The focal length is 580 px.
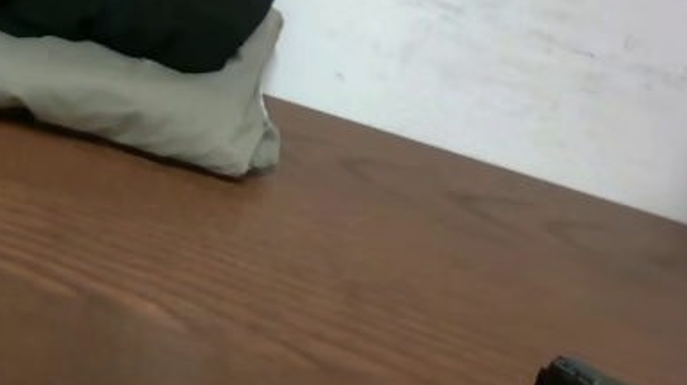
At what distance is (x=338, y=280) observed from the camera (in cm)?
40.1

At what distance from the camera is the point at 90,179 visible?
397mm

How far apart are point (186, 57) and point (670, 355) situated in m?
0.425

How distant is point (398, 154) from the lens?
60.5 centimetres

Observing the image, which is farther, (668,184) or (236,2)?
(668,184)

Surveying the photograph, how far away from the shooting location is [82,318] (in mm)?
298

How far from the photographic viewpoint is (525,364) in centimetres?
39.6

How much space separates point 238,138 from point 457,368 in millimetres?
219

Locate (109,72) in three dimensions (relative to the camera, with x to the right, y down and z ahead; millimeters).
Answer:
(-172, -89, 406)

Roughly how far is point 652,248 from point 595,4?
0.245 metres

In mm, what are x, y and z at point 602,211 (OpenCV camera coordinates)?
(269, 19, 650)

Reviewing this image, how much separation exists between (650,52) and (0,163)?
0.588 meters

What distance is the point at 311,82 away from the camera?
2.016ft

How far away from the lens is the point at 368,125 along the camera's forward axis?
2.096ft

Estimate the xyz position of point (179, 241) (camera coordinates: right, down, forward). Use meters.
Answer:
(-0.110, 0.033, 0.376)

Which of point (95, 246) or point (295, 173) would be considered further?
point (295, 173)

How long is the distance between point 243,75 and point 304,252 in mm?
150

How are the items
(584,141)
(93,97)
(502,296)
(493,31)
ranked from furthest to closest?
(584,141)
(493,31)
(502,296)
(93,97)

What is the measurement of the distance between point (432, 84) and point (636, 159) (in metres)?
0.234

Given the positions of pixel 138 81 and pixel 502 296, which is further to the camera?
pixel 502 296

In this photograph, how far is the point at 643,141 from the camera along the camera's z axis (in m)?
0.646

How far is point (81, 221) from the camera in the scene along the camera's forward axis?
359mm

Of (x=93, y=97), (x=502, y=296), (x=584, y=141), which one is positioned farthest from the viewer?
(x=584, y=141)
